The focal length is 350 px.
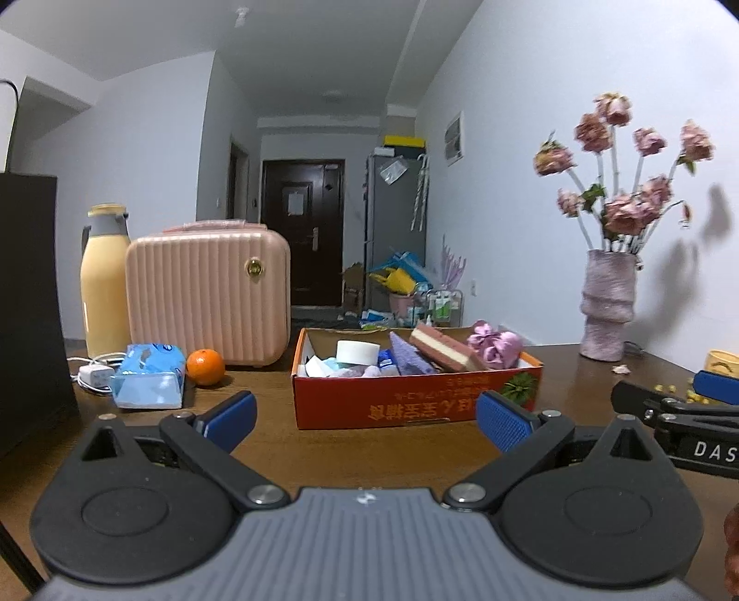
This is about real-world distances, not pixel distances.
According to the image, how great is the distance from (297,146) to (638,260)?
4682mm

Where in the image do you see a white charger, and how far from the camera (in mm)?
[95,376], 403 mm

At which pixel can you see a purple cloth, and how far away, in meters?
[409,358], 0.467 meters

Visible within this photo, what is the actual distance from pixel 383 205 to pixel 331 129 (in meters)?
2.075

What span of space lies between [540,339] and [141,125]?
10.914 feet

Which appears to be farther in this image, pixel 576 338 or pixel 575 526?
pixel 576 338

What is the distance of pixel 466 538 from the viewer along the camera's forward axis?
4.6 centimetres

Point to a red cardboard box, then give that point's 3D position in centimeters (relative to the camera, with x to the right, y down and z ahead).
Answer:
(393, 398), at (3.0, 10.4, 39.4)

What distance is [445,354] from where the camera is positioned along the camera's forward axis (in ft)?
1.366

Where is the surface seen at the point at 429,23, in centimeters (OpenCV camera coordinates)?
(43.3, -199.6, 177.4)

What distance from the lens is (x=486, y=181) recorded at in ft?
5.738

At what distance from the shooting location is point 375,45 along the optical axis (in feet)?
7.567

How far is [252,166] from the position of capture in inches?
159.82

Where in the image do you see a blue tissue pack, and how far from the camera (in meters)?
(148,375), 0.384 meters

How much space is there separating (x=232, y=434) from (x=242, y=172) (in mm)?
4317

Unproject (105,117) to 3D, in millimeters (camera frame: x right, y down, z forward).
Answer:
(-2459, -1796, 2148)

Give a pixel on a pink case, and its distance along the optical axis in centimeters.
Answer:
(208,296), 52.9 centimeters

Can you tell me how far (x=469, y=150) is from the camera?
1.953 m

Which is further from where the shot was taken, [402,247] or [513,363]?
[402,247]

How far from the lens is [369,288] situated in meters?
3.206

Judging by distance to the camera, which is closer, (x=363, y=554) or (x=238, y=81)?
(x=363, y=554)

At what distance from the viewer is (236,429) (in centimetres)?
11.6

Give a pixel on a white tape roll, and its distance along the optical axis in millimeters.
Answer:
(358, 352), 474 millimeters
